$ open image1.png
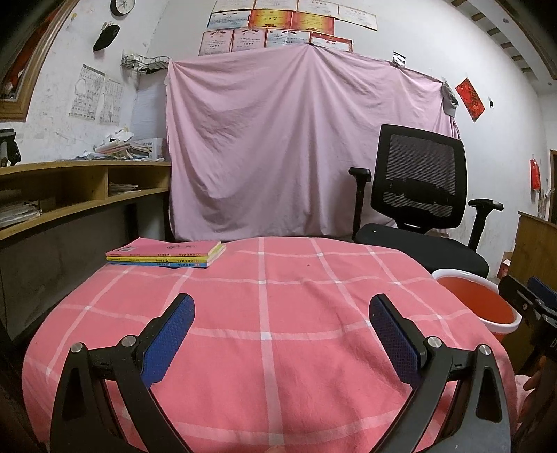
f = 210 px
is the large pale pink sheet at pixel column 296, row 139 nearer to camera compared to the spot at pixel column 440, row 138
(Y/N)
N.
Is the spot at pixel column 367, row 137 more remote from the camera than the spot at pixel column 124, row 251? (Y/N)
Y.
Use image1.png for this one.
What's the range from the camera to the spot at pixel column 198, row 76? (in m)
0.915 meters.
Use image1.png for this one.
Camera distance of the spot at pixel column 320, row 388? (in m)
0.131 meters.
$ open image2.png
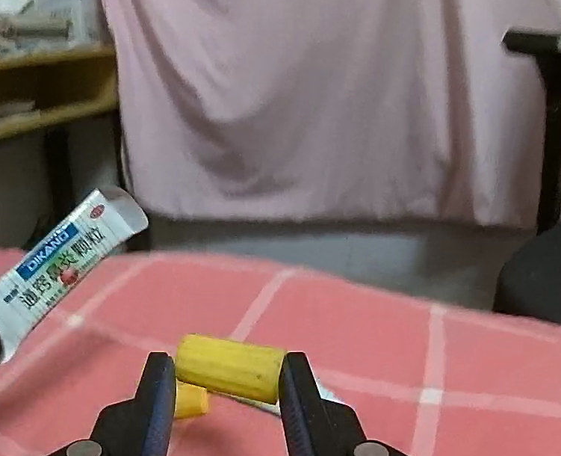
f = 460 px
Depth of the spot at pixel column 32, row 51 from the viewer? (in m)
0.791 meters.
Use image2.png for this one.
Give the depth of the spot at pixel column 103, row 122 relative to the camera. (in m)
1.197 meters.
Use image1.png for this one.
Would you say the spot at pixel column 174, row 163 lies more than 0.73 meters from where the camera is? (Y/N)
Y.
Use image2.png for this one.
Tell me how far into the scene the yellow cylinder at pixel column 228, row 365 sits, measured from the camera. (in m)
0.118 meters.
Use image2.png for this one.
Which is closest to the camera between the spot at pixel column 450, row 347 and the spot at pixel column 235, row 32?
The spot at pixel column 450, row 347.
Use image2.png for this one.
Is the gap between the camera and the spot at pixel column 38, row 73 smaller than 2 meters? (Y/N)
Y.
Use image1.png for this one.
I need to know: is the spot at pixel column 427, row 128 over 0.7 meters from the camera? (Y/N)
Y.
